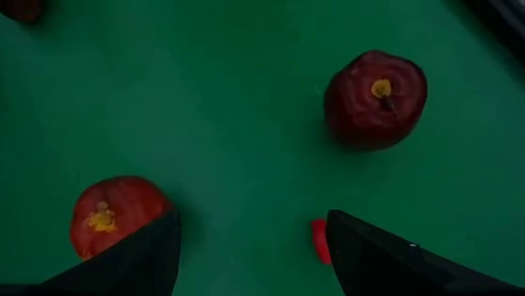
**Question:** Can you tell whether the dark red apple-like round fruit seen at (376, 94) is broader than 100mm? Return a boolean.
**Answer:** false

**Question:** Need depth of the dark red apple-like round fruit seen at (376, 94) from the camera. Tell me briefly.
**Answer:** Its depth is about 205mm.

